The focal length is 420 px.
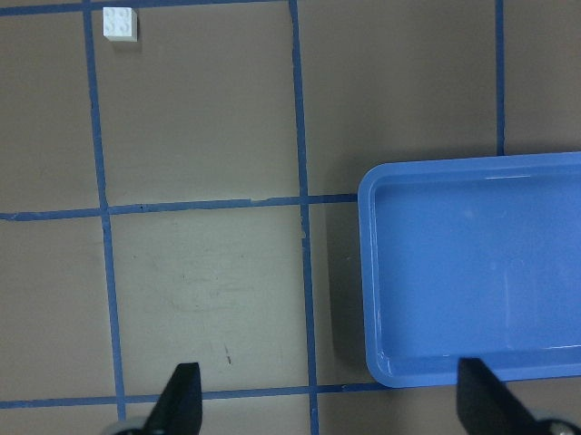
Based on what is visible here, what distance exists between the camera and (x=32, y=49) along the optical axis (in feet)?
1.619

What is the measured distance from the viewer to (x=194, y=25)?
49.4cm

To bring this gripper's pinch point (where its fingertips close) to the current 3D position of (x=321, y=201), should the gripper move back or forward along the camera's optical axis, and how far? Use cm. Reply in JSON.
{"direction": "forward", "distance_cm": 35.3}

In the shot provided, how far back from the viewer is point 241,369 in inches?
20.79

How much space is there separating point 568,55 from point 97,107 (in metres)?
0.567

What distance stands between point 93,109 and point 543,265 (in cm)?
57.9

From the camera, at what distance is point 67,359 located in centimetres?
52.4

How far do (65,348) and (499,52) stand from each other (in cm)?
64.1

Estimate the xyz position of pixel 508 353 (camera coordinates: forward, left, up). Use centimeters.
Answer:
(52.6, -27.0, -16.9)

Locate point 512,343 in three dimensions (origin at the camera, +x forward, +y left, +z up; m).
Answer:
(0.528, -0.276, -0.156)

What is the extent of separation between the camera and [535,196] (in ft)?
1.688

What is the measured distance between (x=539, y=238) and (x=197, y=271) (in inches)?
16.67

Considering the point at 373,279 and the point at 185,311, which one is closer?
the point at 373,279

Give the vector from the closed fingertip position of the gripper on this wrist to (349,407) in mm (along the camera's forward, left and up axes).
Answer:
(373, -60, -181)

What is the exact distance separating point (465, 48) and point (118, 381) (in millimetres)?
589

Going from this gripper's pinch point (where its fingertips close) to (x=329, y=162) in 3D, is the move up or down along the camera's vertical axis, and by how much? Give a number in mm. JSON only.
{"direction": "up", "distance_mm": 126}

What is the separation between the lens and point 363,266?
0.487m

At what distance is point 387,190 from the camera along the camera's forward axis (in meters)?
0.511

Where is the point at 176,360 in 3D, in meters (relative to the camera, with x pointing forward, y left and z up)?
(0.526, 0.145, -0.177)

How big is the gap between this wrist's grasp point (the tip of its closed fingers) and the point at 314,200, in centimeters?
36.2

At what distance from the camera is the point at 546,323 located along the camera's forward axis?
52.7 centimetres

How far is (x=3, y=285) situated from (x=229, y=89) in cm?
36.7

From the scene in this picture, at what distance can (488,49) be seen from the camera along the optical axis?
501 mm
